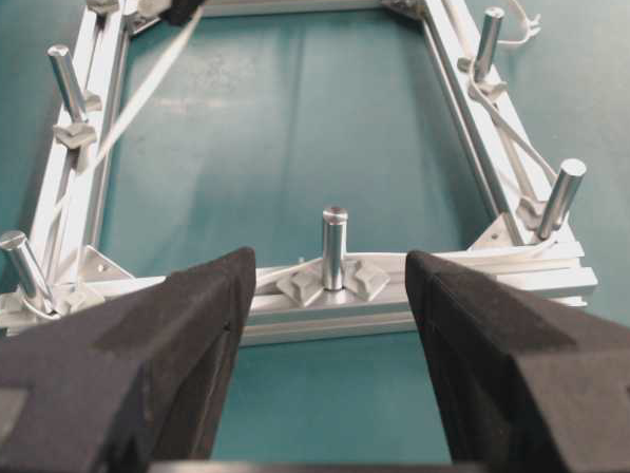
> Next: the spot at (157, 191) or the pins at (333, 247), which is closer to the camera? Answer in a sentence.
Out of the spot at (157, 191) and the pins at (333, 247), closest to the camera is the pins at (333, 247).
> Estimate depth: the spot at (325, 204). I need it in inches. Answer in a sentence.
The z-distance from the camera to the spot at (325, 204) is 17.2 inches.
> Are the camera and the spot at (452, 399) less than 7 inches apart?
Yes.
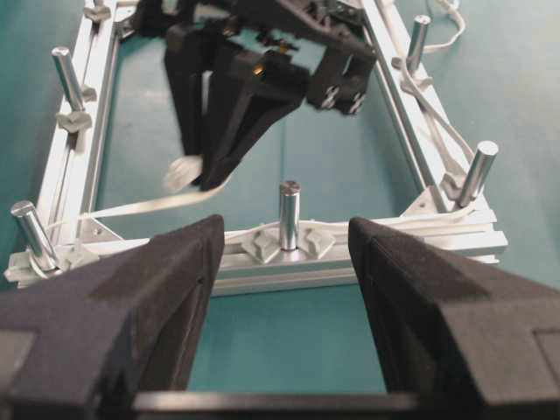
> Next: the spot at (388, 343) or the corner pin at (26, 233), which is closer to the camera? Answer in a sentence.
Out of the spot at (388, 343) and the corner pin at (26, 233), closest to the camera is the spot at (388, 343).
> Estimate depth: the spot at (129, 353). I need it in inches. Answer in a sentence.
The z-distance from the camera to the spot at (129, 353) is 3.5 inches.
> Are the camera and the spot at (538, 162) less than 30 inches apart?
Yes.
